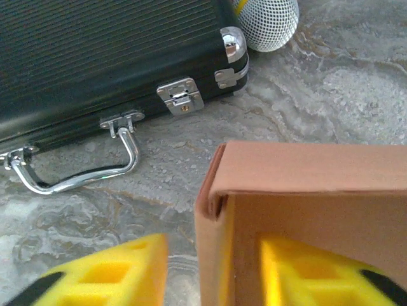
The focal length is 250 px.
Q1. What is the two-direction offset between the gripper axis and the black case at <96, 51>? Don't use digits.
A1. three inches to the left, then two inches up

Q2. Ignoring left-right and up-down, how far ahead of the fingers along the gripper's axis is the black case at <96, 51>? Don't use digits.
A2. five inches

